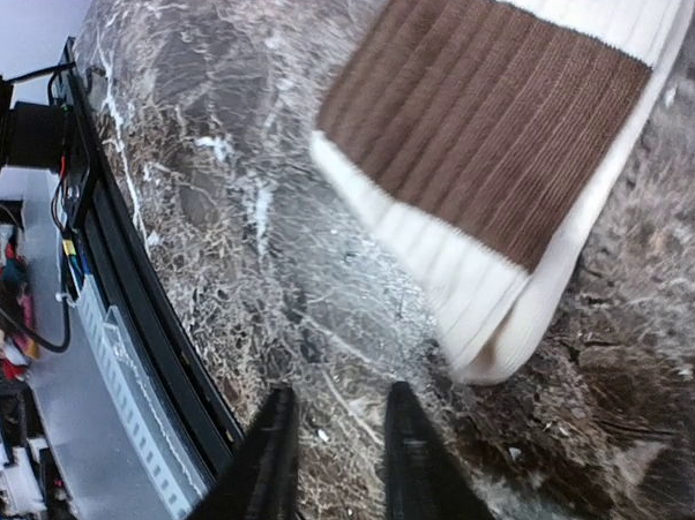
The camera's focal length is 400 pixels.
**Could you check if the cream sock seen at 499,158 is closer to the camera than 9 in?**
yes

**delta depth the surface at 77,136 vs the surface at 409,311 (inches)? Digits only.**
6.2

**I'm wondering how far the surface at 533,518 is from the cream sock seen at 499,158. [inches] Digits only.**
4.2

